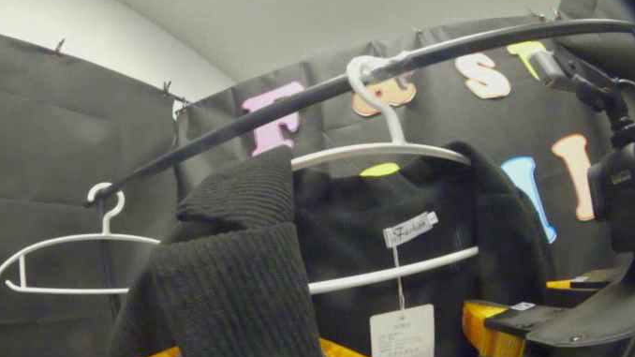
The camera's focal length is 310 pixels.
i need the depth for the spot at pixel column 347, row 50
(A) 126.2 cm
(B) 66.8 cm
A
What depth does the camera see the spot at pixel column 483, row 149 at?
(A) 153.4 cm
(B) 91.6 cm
B
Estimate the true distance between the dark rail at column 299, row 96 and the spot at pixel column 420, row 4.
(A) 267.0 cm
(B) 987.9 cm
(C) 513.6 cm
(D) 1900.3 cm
A
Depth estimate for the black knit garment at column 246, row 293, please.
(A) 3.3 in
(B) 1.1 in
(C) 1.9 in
A
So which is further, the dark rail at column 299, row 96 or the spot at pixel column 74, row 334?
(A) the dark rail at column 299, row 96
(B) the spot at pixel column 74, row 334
B
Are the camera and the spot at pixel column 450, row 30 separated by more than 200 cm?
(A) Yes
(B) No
B
